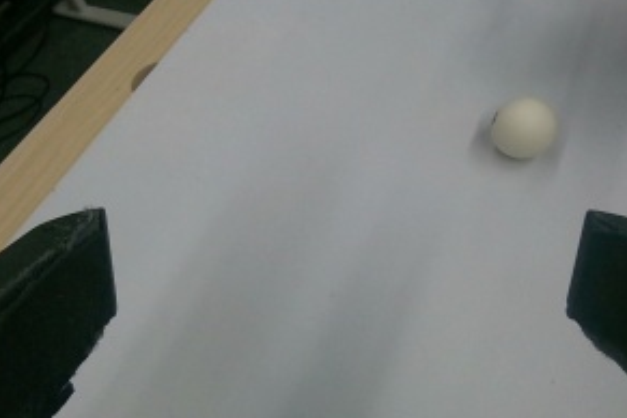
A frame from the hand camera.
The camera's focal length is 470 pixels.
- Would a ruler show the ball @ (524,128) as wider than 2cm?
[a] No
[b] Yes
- [b]
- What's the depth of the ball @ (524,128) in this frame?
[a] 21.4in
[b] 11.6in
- [b]
